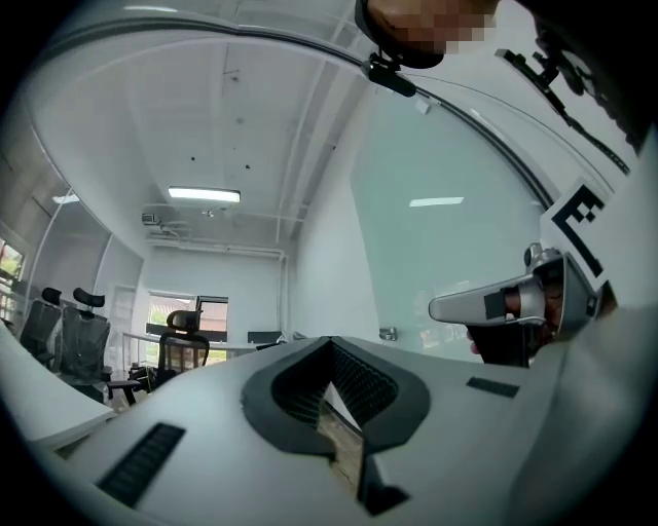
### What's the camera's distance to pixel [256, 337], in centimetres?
302.0 centimetres

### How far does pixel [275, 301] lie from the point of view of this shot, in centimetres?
360.3 centimetres

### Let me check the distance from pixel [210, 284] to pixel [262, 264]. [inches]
54.4 inches

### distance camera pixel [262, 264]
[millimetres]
3825 millimetres

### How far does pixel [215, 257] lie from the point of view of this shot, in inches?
134.1 inches

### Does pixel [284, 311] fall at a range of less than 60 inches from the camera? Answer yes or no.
No

